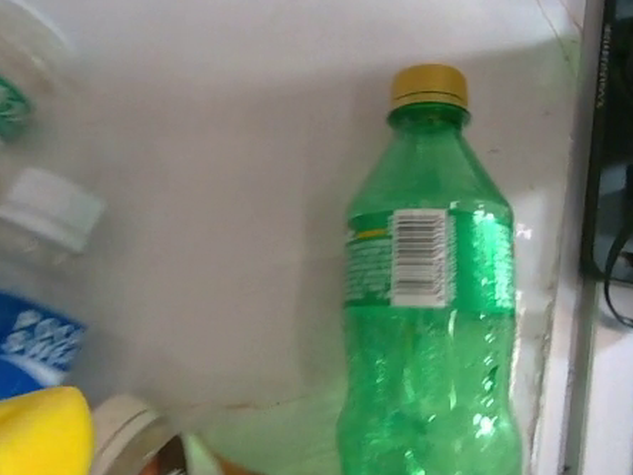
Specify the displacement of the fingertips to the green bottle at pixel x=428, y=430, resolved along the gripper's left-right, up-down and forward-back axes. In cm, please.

2.0 right, then 6.0 down, then 5.2 forward

